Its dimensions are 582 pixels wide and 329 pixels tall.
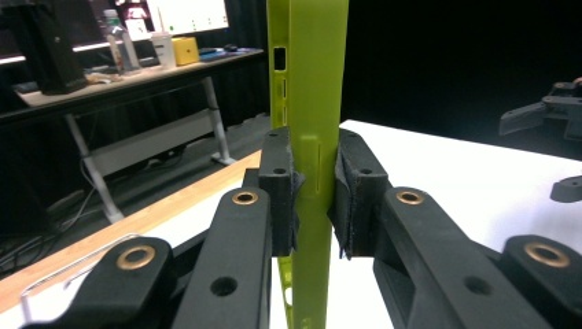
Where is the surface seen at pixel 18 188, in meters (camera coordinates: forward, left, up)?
(1.279, 1.179, -0.102)

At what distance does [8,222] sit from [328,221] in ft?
6.037

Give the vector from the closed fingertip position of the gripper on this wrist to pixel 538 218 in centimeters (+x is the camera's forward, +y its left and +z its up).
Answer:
(25.4, -29.7, -6.5)

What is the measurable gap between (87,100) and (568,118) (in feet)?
3.829

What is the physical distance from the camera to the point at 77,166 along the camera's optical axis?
172.3 cm

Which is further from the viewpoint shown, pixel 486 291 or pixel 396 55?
pixel 396 55

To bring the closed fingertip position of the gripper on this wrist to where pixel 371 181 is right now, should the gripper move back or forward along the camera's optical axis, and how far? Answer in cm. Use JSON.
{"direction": "back", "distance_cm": 3.1}

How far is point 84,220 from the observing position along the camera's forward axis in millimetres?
1684

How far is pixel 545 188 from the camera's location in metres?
0.417

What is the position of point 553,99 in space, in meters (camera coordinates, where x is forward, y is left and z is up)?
(0.290, -0.258, 0.064)

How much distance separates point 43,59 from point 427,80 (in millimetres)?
1275

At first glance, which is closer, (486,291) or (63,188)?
(486,291)

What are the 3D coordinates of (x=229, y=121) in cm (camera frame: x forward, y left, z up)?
(250.9, 51.3, 36.7)

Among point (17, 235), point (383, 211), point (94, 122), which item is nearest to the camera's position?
point (383, 211)

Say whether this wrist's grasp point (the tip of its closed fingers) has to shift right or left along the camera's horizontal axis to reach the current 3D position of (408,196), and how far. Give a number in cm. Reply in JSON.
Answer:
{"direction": "right", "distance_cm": 2.1}

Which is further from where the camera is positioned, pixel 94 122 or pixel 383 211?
pixel 94 122

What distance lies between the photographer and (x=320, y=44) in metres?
0.080

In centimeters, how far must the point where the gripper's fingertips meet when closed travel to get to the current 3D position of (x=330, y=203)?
1.7

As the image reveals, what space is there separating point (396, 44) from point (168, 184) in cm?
152.0

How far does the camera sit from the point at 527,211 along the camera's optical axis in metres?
0.379

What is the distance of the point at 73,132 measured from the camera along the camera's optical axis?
1.374m

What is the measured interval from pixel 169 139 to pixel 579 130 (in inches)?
71.97

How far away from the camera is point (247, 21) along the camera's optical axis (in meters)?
2.285

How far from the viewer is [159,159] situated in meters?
2.142

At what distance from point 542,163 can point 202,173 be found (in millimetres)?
1778

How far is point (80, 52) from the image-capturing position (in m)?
1.365

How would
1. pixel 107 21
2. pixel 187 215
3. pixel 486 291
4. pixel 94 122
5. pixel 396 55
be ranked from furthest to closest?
pixel 94 122, pixel 107 21, pixel 396 55, pixel 187 215, pixel 486 291
